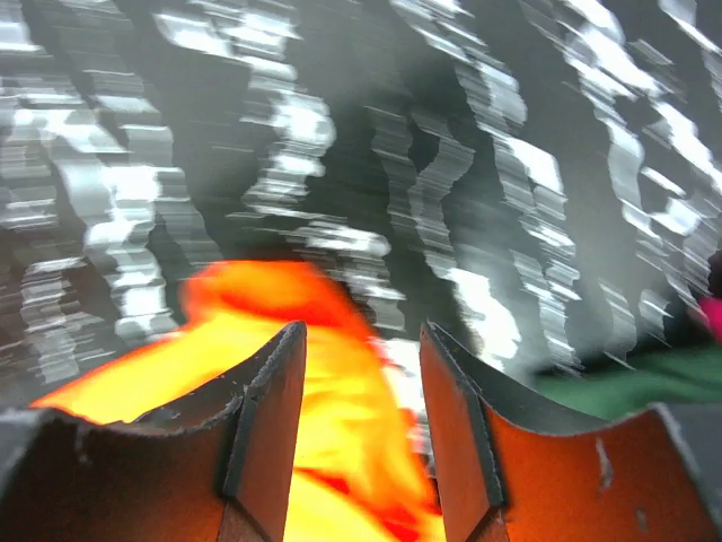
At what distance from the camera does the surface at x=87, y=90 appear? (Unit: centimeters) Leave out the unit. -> 25.4
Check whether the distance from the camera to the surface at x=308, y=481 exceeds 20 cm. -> Yes.
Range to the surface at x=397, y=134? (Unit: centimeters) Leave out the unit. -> 23.9
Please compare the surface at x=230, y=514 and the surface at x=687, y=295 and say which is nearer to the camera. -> surface at x=230, y=514
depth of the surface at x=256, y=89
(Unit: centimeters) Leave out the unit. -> 24.3
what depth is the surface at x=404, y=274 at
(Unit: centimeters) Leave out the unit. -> 25.1
